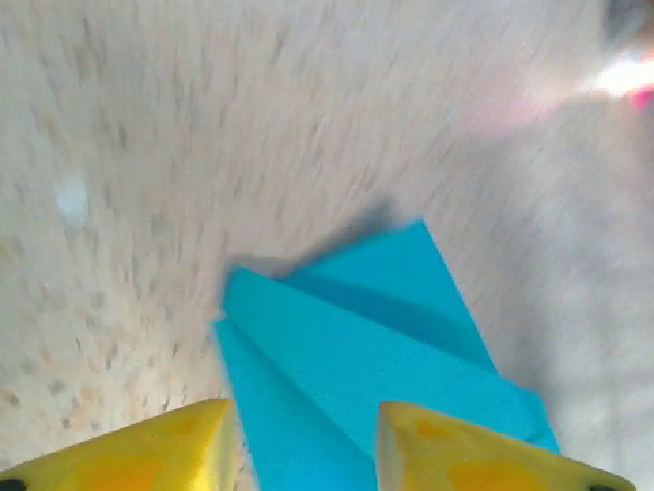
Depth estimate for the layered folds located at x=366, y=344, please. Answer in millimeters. about 169 mm
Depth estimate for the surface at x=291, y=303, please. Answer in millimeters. about 159 mm
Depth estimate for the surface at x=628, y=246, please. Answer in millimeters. about 469 mm
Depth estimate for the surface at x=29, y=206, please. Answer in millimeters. about 109 mm
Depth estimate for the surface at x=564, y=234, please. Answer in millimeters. about 352 mm
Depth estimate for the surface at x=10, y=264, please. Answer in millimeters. about 106 mm
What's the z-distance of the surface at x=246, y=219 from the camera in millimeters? about 154 mm
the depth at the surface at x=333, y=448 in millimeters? about 159 mm
